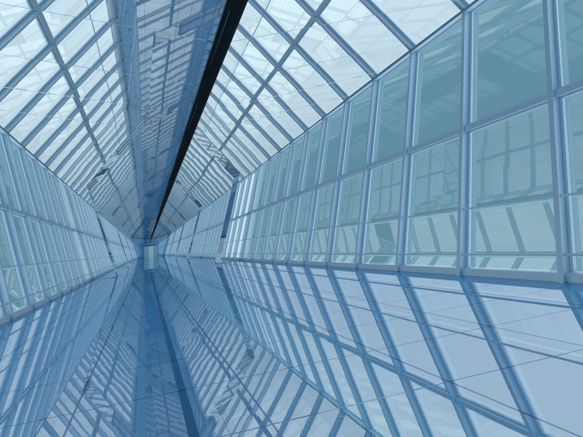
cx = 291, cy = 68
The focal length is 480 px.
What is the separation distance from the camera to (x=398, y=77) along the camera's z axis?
43825 millimetres

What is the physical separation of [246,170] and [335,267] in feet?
46.3

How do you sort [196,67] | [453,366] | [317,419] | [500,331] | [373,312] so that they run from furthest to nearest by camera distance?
[196,67]
[373,312]
[500,331]
[453,366]
[317,419]

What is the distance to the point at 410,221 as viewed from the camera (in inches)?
1383

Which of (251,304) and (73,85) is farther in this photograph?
(73,85)

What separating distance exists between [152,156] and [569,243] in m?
12.3

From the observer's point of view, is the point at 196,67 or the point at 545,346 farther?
the point at 196,67

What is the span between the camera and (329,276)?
9597 millimetres

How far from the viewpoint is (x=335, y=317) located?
5.05 metres

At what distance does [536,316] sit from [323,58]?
5.90 metres

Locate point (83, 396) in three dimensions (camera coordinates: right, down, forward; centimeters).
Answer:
(-140, 221, 325)

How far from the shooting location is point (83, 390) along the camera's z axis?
342 cm

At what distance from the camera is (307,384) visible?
115 inches

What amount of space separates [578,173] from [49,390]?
175ft

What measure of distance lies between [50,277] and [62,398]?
22207 millimetres

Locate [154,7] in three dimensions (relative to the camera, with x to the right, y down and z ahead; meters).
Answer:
(-1.70, -0.75, 5.98)

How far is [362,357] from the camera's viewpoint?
133 inches

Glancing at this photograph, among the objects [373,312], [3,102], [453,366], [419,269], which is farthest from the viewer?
[3,102]

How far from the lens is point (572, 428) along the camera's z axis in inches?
76.0

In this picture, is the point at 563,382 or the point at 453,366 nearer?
the point at 563,382

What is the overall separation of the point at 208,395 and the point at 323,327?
6.25ft

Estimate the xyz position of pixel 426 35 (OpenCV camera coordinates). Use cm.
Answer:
(279, -68, 1000)

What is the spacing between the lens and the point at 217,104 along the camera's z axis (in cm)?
1012
